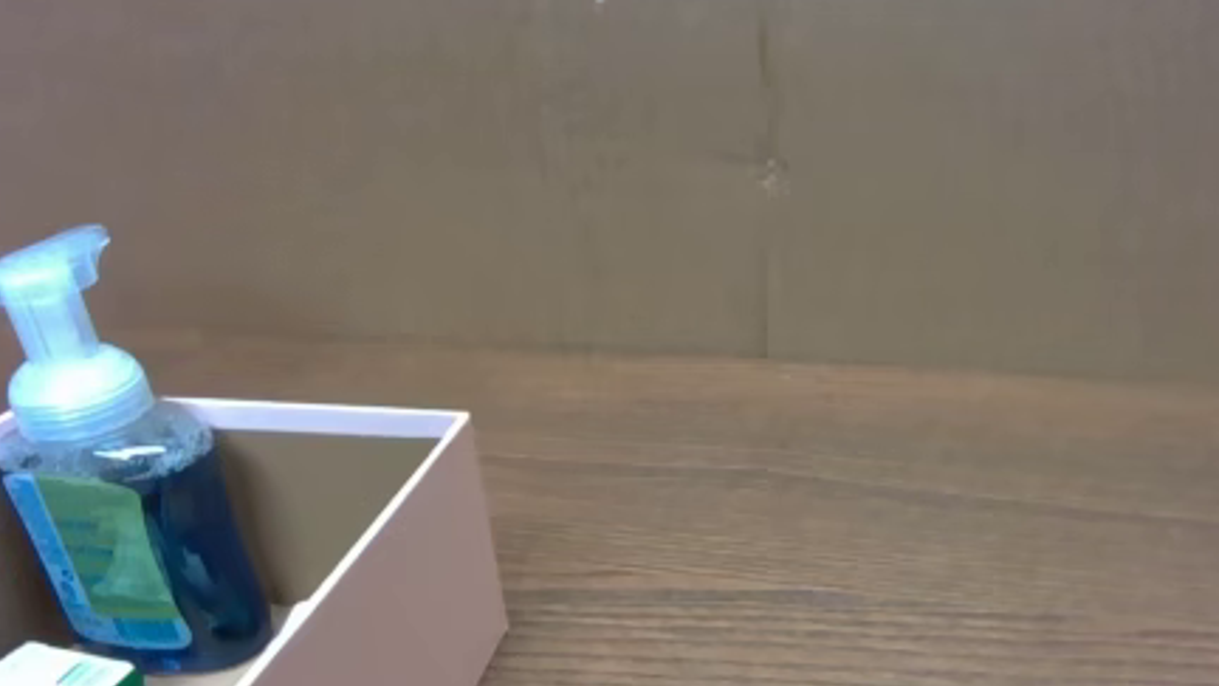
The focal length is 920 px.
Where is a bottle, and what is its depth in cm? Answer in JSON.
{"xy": [105, 455], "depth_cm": 32.6}
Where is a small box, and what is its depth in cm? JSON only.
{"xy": [356, 489], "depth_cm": 36.9}
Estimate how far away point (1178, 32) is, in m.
0.495
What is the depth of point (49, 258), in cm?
31.2
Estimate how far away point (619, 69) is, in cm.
56.1
